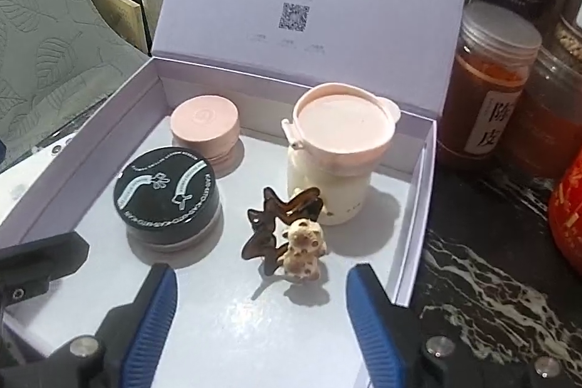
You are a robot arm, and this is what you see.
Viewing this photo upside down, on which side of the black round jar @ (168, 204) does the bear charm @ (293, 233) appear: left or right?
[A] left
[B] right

A

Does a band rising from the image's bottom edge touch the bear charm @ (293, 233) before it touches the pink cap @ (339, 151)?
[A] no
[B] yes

B

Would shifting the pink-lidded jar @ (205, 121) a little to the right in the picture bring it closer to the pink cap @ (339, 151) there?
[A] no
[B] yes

B

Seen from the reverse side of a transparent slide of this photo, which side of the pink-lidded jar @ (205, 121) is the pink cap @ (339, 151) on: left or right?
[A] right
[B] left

B

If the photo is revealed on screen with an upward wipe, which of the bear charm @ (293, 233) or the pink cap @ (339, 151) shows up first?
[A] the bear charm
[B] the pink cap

A

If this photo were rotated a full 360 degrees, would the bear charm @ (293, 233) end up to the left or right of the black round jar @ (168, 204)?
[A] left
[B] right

B

